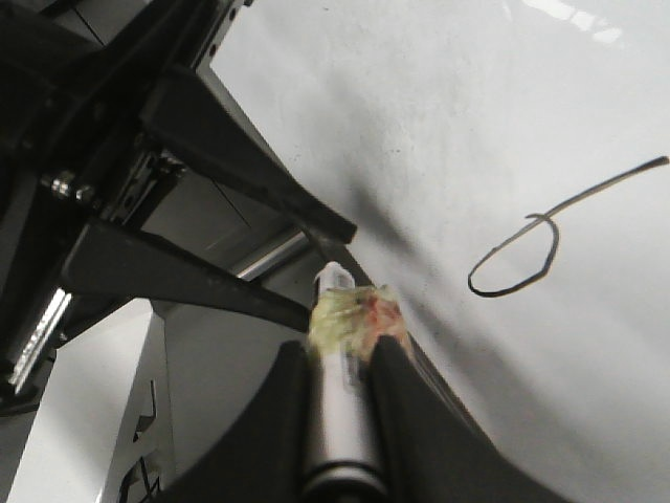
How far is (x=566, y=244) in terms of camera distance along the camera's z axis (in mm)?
193

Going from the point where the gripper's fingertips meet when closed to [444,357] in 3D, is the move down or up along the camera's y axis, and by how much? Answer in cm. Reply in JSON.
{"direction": "down", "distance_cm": 2.6}

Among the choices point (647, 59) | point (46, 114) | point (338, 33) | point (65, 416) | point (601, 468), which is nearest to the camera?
point (46, 114)

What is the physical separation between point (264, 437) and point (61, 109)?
0.115 metres

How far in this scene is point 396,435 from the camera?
0.258ft

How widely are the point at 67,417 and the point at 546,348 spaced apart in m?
0.443

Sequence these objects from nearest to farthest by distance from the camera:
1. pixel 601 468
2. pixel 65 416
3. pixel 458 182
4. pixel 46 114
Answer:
pixel 46 114 → pixel 601 468 → pixel 458 182 → pixel 65 416

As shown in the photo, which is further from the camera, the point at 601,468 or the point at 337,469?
the point at 601,468

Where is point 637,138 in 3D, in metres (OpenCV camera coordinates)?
(0.098, -0.033, 0.170)

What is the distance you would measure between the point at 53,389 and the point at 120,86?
1.399 ft

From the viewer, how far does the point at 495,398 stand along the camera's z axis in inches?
8.93

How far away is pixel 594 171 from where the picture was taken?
0.599 ft

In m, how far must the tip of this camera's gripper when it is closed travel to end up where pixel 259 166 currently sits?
0.090

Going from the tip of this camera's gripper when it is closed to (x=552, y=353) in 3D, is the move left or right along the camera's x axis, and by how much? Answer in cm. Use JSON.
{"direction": "right", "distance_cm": 8.2}

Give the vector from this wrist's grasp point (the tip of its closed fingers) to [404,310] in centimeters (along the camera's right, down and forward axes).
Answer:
(3.4, 0.6, 15.7)

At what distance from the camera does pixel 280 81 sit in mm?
373

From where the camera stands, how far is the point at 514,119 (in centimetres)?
20.8

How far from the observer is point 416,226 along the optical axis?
262 millimetres

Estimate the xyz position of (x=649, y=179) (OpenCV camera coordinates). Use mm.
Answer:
(100, -20, 167)

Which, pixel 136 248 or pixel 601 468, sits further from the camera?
pixel 601 468

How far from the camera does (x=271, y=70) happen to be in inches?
15.07

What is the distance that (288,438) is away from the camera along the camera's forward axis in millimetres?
76

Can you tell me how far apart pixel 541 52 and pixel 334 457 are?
175mm

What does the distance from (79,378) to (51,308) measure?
0.367m

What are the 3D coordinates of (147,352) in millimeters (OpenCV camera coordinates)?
(-179, 105, 482)

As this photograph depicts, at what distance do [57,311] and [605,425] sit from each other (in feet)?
0.627

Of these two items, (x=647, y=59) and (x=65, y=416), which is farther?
(x=65, y=416)
